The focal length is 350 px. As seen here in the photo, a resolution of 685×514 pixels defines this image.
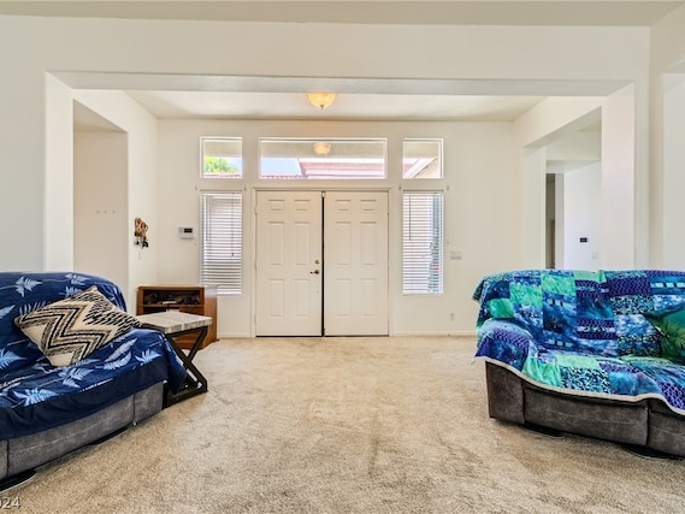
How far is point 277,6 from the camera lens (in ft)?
8.33

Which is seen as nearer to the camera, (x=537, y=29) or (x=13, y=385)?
(x=13, y=385)

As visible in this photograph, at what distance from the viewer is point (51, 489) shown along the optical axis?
1668 millimetres

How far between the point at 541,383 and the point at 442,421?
0.68 meters

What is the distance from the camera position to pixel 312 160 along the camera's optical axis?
4809 mm

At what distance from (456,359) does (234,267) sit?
2993 millimetres

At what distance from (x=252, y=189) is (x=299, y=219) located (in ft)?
2.44

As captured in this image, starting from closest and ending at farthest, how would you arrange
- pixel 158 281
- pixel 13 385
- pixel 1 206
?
1. pixel 13 385
2. pixel 1 206
3. pixel 158 281

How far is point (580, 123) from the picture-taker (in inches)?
148

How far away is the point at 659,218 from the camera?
288 cm

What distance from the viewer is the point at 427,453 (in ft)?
6.73

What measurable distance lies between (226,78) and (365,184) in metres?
2.36

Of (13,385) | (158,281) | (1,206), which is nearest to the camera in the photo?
(13,385)

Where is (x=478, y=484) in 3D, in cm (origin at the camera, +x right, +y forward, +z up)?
(68, 179, -114)

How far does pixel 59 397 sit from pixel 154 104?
3.56 meters

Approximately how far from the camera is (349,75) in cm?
281

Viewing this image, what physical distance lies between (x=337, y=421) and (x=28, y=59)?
3.55 m

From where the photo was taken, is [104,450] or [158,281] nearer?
[104,450]

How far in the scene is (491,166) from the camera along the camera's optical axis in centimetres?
494

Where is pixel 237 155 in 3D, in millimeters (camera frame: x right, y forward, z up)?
(-1440, 4758, 1382)

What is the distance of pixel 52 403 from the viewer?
174 centimetres

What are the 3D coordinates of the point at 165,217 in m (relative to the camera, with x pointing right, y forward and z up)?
(-2.38, 4.64, 0.53)

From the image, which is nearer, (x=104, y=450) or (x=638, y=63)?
(x=104, y=450)
